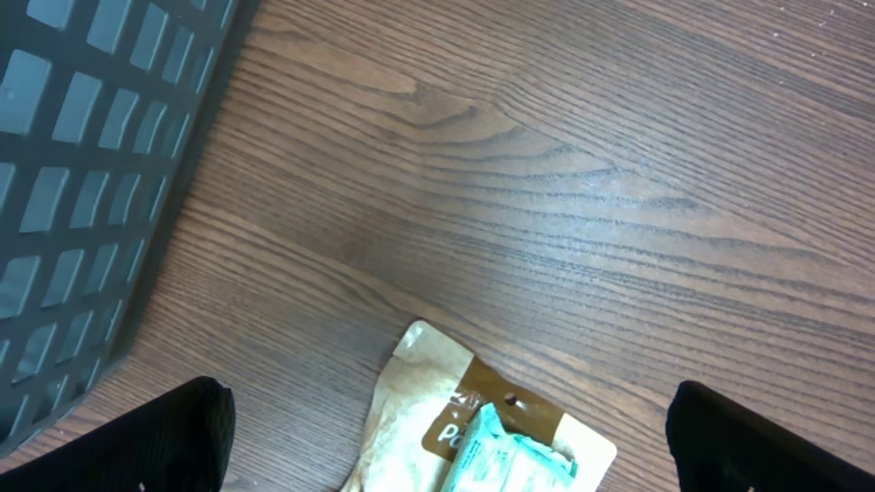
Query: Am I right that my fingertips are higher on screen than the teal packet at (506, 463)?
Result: Yes.
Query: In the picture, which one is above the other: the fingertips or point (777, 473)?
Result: The fingertips.
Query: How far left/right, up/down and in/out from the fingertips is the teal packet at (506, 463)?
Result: Right by 3.7 cm / down by 14.6 cm / forward by 9.9 cm.
